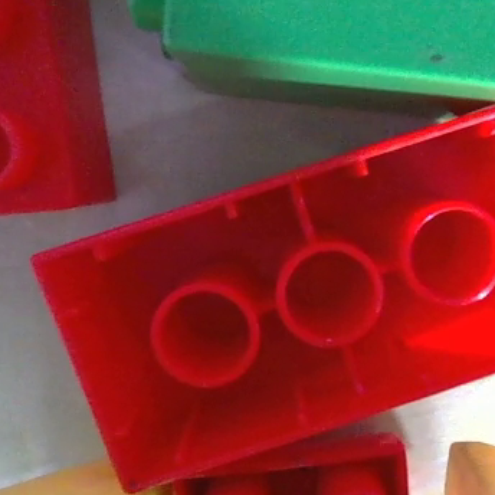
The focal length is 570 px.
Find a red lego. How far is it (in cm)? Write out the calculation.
Position in the image: (251, 320)
Endpoints: (289, 172), (368, 414)
Apparent span = √((368 - 289)² + (414 - 172)²) = 255 px
Actual span ≈ 3.2 cm
Depth = focal length · actual span / apparent span = 570 · 3.2 / 255 = 7.2 cm
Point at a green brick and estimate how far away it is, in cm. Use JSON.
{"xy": [321, 7], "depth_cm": 5.5}
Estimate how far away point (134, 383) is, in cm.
7.5
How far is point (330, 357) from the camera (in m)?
0.08
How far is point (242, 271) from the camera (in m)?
0.08
